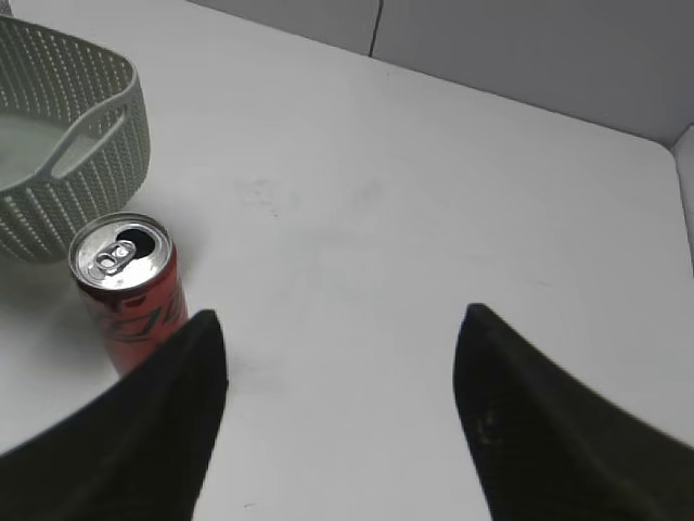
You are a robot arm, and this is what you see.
Q1. hey which is further back, the cola can located at column 128, row 288 or the surface at column 474, row 279
A. the cola can located at column 128, row 288
B. the surface at column 474, row 279
A1. B

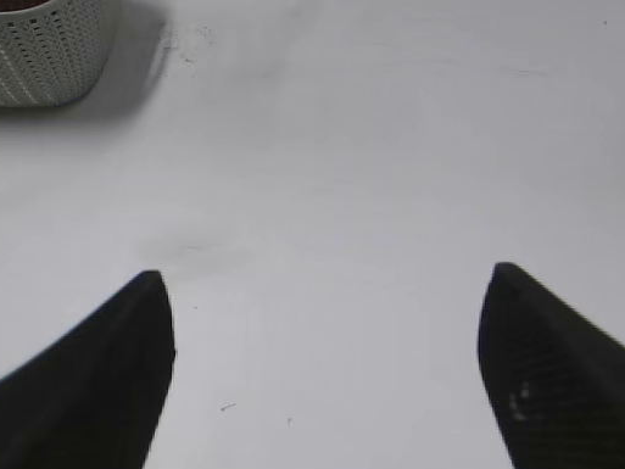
Q2. hey which is further back, the surface at column 386, row 310 or the surface at column 121, row 66
A. the surface at column 121, row 66
B. the surface at column 386, row 310
A2. A

